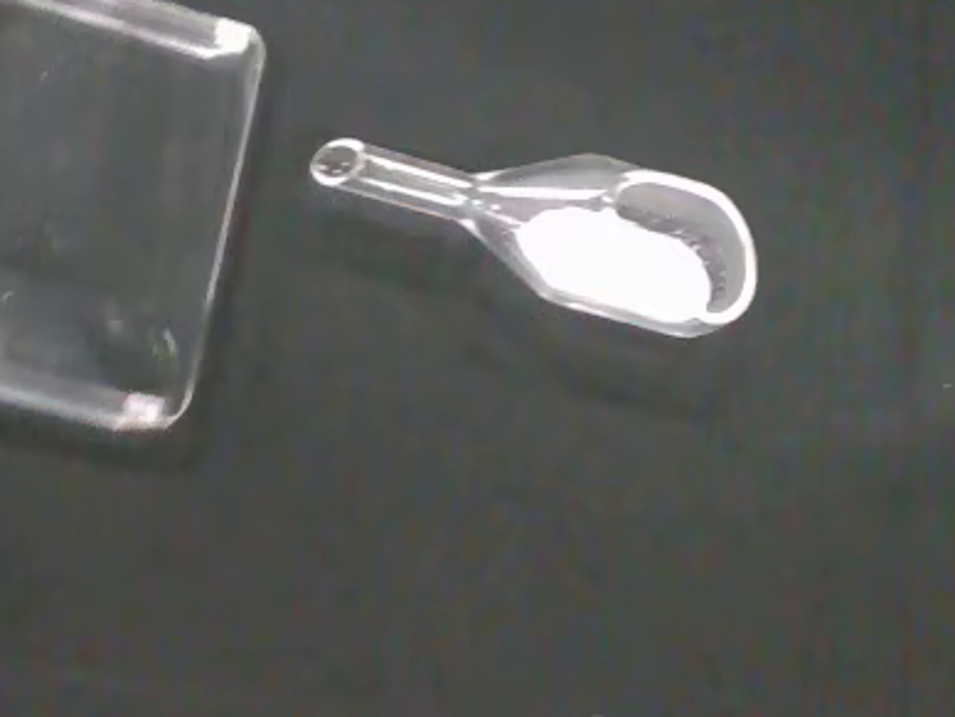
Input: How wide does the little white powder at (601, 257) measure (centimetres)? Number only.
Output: 2.0
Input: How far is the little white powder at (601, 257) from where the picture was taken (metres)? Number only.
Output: 0.349
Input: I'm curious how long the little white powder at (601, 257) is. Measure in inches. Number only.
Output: 1.9
